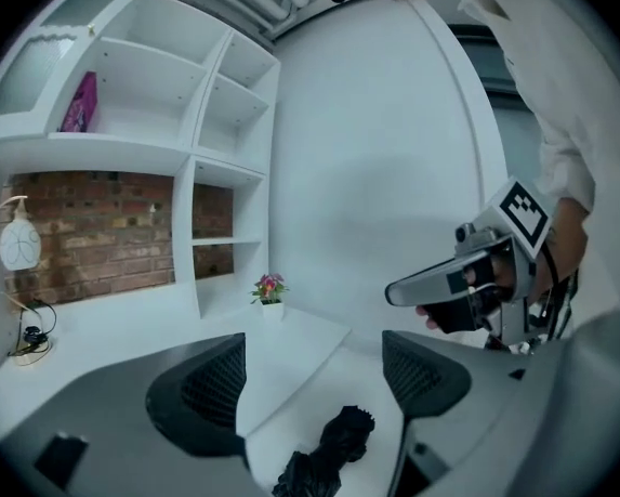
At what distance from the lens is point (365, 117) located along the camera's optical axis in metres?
0.558

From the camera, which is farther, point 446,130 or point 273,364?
point 446,130

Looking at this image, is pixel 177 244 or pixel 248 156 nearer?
pixel 177 244

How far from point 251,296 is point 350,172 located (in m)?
0.667

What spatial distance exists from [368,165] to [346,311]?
2.024ft

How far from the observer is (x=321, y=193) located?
703 millimetres

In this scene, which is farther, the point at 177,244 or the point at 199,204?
the point at 199,204

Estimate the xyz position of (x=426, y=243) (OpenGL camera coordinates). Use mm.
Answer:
(403, 20, -490)

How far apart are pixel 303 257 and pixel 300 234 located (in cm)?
11.1

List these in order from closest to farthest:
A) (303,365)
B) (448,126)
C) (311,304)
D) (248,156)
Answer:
(303,365) < (448,126) < (248,156) < (311,304)

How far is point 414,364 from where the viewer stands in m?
0.053

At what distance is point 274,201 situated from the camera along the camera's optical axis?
0.866m

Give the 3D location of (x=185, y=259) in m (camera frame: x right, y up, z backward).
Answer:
(-0.372, -0.031, -0.423)

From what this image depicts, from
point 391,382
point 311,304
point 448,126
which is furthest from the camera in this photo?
point 311,304

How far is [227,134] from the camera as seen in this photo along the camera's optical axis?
664 mm

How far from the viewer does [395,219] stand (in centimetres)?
54.4

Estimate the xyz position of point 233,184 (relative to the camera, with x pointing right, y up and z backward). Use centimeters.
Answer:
(-34.0, 28.3, -66.2)

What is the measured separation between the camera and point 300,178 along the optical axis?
760mm

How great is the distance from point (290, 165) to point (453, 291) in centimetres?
85.3

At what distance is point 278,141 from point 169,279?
0.899 m

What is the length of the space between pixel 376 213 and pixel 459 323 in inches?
19.85

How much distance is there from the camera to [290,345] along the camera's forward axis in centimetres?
37.3

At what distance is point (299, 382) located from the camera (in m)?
0.258
